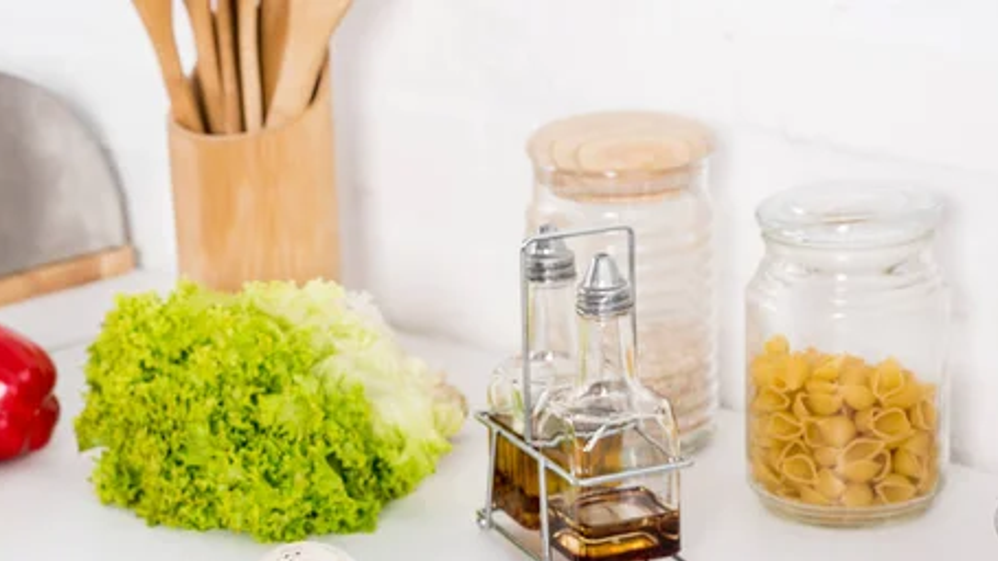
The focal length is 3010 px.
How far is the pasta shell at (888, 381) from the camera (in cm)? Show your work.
Endpoints: (892, 358), (892, 399)
Real span ≈ 2.1 cm
Apparent span = 399 − 358 = 41 px
Depth = focal length × real span / apparent span = 3010 × 2.1 / 41 = 154.2 cm
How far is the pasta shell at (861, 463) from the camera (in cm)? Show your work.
Endpoints: (836, 461), (888, 460)
Real span ≈ 2.7 cm
Apparent span = √((888 − 836)² + (461 − 460)²) = 52 px
Depth = focal length × real span / apparent span = 3010 × 2.7 / 52 = 156.3 cm
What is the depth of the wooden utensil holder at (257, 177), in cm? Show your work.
Endpoints: (327, 66), (327, 279)
Real span ≈ 13.0 cm
Apparent span = 279 − 66 = 213 px
Depth = focal length × real span / apparent span = 3010 × 13.0 / 213 = 183.7 cm
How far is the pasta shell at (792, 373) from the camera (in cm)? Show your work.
Endpoints: (793, 352), (793, 390)
Real span ≈ 2.0 cm
Apparent span = 390 − 352 = 38 px
Depth = focal length × real span / apparent span = 3010 × 2.0 / 38 = 158.4 cm
